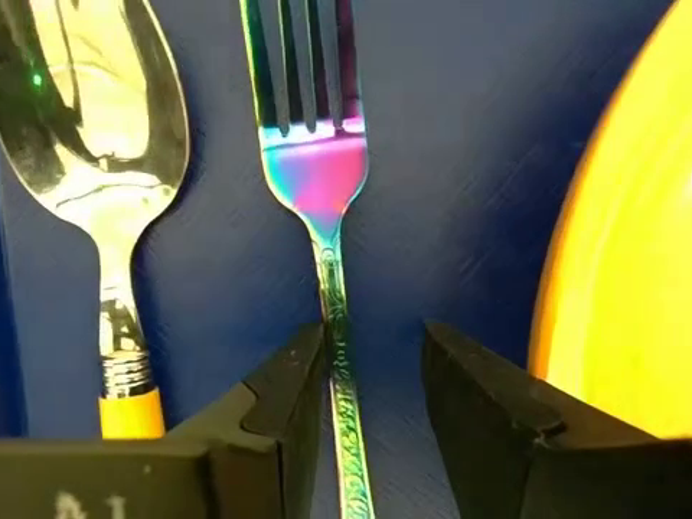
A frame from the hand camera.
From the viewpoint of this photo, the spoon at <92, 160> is 0.109 m away.
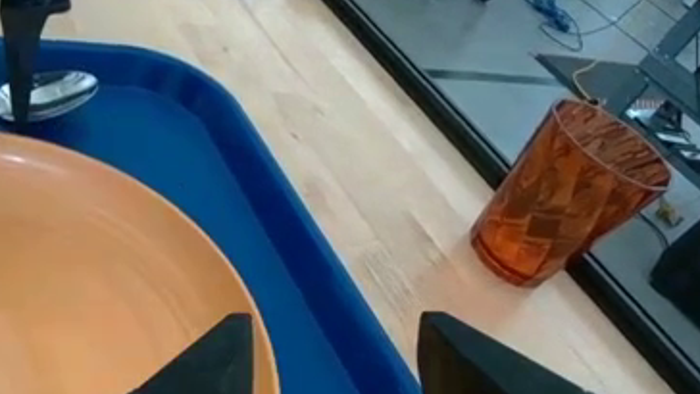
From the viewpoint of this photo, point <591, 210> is 0.411 m away.
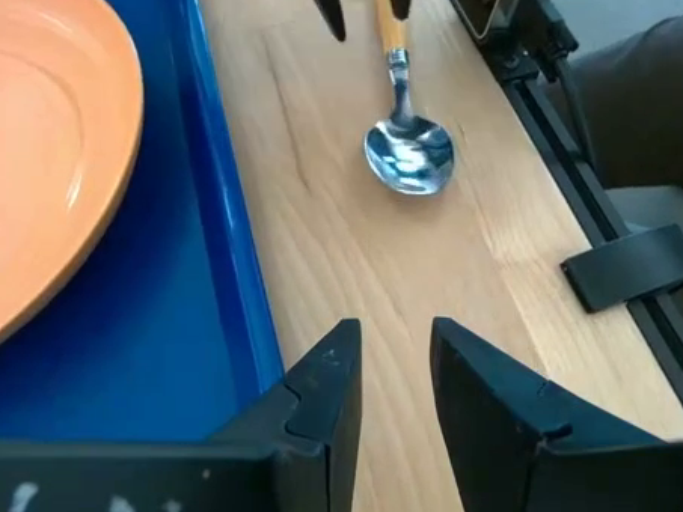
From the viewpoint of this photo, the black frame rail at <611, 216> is 0.238 m away.
